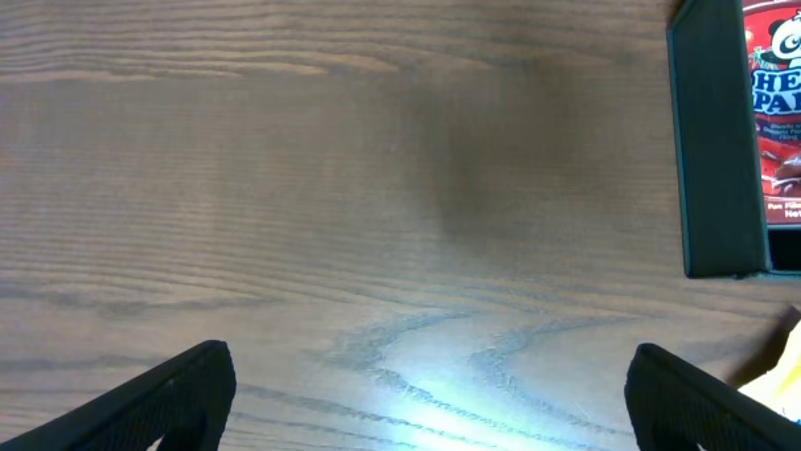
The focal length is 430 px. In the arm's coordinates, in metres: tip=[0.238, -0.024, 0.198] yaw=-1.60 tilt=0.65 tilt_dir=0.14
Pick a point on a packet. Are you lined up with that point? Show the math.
Packet: at (788, 13)
Going straight down, the gripper lands at: (462, 316)
Gap right in the image ≈ 0.188 m
Gap up in the image ≈ 0.173 m
Image right, in the arm's axes = (cos(yaw), sin(yaw)) = (cos(-1.60), sin(-1.60)) = (-0.029, -1.000)
Image up, in the arm's axes = (-sin(yaw), cos(yaw)) = (1.000, -0.029)
Move = gap right × image right + gap up × image up = 0.188 × (-0.029, -1.000) + 0.173 × (1.000, -0.029) = (0.168, -0.193) m
Target = tip + move = (0.238, -0.024) + (0.168, -0.193) = (0.406, -0.217) m
Distance to move = √(0.168² + (-0.193)²) = 0.256 m
Lined up (within 0.02 m)? 0.256 ≥ 0.02, so no
